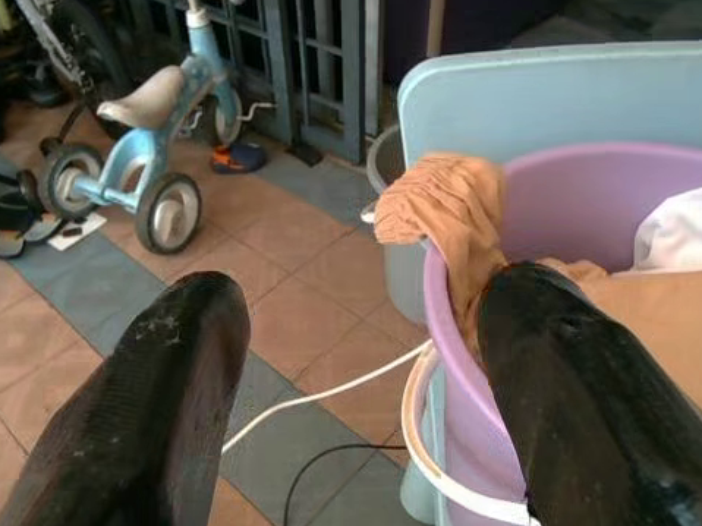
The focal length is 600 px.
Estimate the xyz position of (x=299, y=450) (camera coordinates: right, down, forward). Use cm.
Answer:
(-8.4, 30.4, 95.8)

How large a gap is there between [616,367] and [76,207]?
4.692 ft

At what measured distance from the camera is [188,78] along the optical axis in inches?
52.85

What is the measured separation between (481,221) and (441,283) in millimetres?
74

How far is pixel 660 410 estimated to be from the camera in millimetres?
63

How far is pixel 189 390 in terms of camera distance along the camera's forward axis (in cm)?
6.8

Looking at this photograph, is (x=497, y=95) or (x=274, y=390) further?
(x=274, y=390)

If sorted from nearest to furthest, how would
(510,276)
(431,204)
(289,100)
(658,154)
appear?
(510,276) < (431,204) < (658,154) < (289,100)

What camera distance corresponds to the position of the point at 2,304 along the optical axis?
1180mm

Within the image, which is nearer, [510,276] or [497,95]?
[510,276]

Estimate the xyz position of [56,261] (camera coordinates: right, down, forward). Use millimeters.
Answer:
(-641, -4, 1264)

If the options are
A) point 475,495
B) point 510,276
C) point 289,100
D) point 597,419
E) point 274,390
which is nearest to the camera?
point 597,419

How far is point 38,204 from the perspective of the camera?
1.323m

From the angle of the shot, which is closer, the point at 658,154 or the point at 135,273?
the point at 658,154

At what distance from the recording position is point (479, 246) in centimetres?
41.6

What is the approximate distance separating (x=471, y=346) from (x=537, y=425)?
0.326 meters

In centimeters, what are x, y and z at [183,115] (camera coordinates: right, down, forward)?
(-38.4, -34.0, 134.7)

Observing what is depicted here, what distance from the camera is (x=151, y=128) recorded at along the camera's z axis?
125.5cm

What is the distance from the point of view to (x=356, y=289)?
1185mm

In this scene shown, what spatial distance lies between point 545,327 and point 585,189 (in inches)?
17.73

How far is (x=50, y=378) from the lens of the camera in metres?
1.054

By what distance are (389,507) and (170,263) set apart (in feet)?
2.222

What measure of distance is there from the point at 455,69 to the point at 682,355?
0.269m
